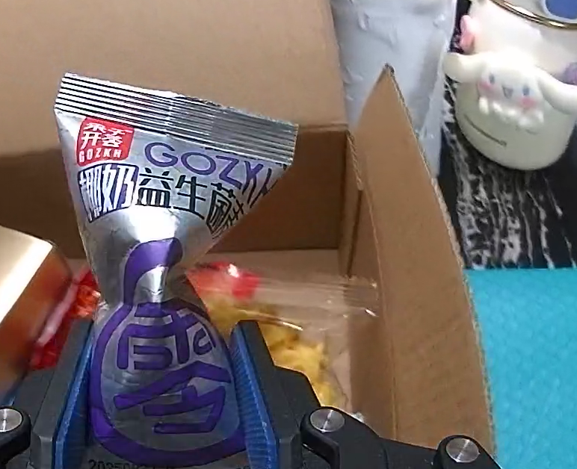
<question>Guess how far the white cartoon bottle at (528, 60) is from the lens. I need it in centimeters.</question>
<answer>About 23.7 cm</answer>
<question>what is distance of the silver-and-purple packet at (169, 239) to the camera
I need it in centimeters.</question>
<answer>About 9.3 cm</answer>
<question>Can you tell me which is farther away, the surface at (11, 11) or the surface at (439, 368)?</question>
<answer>The surface at (11, 11)</answer>
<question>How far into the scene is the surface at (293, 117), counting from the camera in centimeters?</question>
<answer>About 18.9 cm</answer>
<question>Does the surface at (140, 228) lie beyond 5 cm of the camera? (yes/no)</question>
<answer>Yes</answer>
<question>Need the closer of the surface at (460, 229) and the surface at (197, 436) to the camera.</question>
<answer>The surface at (197, 436)</answer>
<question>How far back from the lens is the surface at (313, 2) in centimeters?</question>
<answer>About 18.5 cm</answer>
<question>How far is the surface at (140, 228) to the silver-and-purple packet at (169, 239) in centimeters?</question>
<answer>About 0.7 cm</answer>
